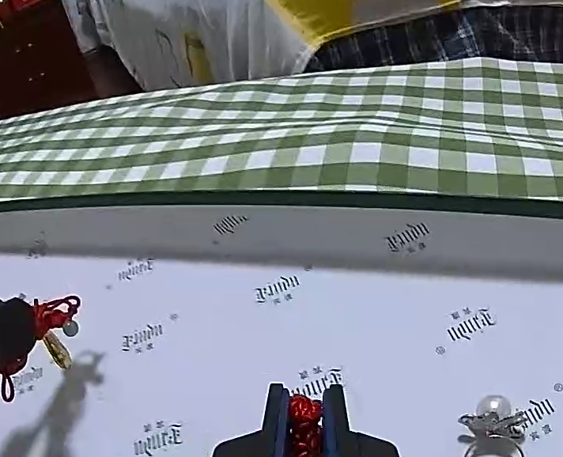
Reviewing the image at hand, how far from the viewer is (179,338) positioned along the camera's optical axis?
189 mm

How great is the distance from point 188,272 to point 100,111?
27.1cm

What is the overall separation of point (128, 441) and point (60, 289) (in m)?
0.101

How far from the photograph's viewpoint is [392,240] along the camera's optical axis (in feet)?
0.613

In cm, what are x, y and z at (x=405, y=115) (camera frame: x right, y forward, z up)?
(8.2, 31.4, 7.7)

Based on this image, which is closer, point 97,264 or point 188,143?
point 97,264

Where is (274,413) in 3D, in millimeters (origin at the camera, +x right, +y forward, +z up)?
(-2, 101, -40)

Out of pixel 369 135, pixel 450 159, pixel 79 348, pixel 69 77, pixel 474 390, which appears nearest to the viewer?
pixel 474 390

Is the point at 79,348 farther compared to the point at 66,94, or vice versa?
the point at 66,94

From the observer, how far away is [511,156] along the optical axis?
0.737ft

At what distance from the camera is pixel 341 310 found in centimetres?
18.3

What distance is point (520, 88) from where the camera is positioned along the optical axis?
32.1 centimetres

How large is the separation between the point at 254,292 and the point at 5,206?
0.519ft

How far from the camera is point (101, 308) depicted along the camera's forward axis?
21.1 centimetres

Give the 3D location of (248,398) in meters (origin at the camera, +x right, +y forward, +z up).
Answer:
(-0.012, 0.163, -0.059)

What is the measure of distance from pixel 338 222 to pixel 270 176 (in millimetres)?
73

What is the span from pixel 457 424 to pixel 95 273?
17.9cm

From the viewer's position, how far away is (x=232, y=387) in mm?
167

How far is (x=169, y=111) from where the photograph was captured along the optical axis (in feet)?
1.210

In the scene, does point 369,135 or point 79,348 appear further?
point 369,135

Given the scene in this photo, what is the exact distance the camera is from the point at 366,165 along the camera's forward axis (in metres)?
0.236

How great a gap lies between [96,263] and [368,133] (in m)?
0.156

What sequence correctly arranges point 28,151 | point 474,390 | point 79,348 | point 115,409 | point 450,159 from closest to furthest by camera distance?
point 474,390 → point 115,409 → point 79,348 → point 450,159 → point 28,151
